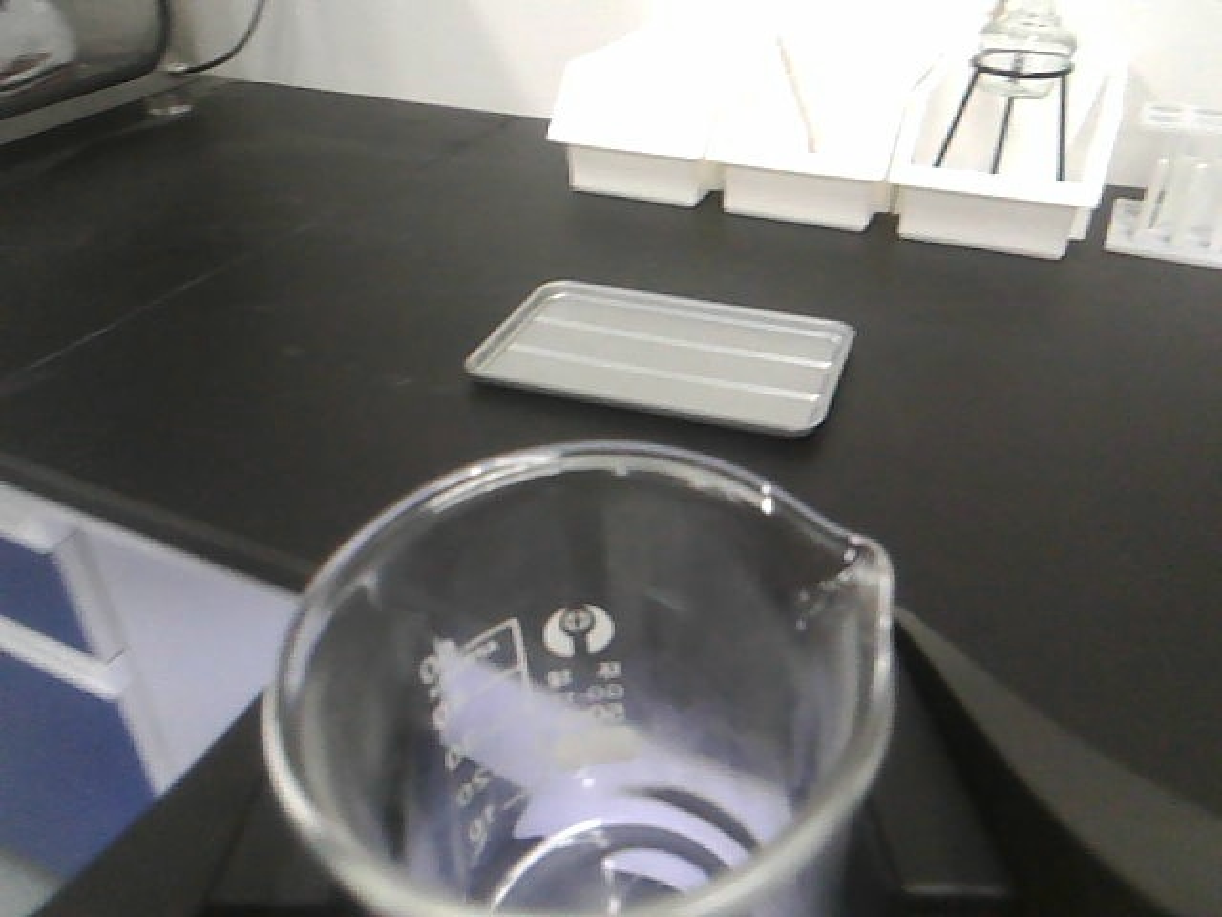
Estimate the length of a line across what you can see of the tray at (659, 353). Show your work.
Actual size ≈ 23.3 cm
Opposite edges: (498, 328), (836, 382)
Apparent size = √((836 - 498)² + (382 - 328)²) = 342 px
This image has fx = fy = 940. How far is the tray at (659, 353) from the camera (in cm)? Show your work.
Depth = focal length · actual size / apparent size = 940 · 23.3 / 342 = 64.0 cm
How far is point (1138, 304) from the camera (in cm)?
69.6
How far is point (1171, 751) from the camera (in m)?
0.38
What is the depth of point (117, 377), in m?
0.64
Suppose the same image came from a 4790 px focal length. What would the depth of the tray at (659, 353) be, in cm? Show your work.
Depth = focal length · actual size / apparent size = 4790 · 23.3 / 342 = 326.3 cm
